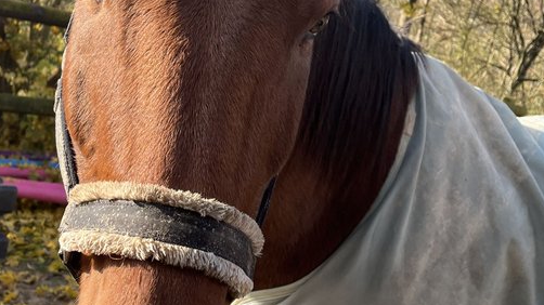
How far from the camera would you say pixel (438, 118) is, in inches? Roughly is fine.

The depth of pixel (438, 118) is 40 in.

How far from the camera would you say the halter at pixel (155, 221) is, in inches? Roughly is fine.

The depth of the halter at pixel (155, 221) is 29 in.

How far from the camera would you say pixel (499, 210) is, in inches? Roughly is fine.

The depth of pixel (499, 210) is 40 in.

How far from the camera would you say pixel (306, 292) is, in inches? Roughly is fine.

The depth of pixel (306, 292) is 38 in.

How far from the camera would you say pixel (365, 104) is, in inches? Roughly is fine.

The depth of pixel (365, 104) is 40 in.

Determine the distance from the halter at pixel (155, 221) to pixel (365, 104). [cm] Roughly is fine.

The segment joining the halter at pixel (155, 221) and pixel (365, 104) has a length of 36 cm.

